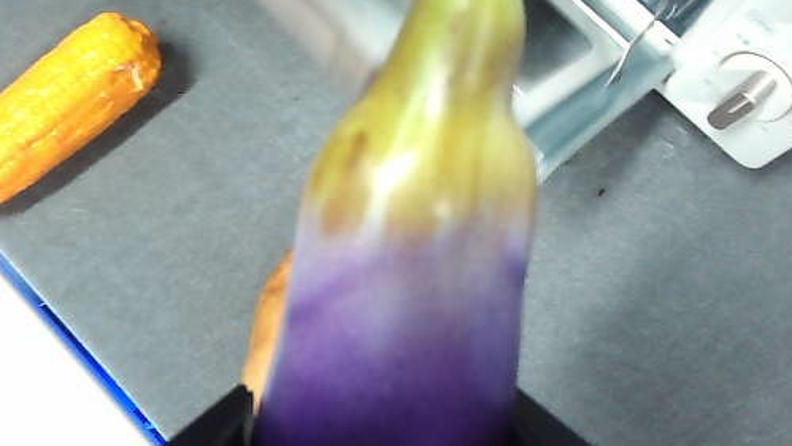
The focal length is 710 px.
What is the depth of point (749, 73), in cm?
32.3
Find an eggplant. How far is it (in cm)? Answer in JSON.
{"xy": [381, 430], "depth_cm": 9.1}
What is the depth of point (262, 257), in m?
0.377
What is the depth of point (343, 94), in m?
0.404
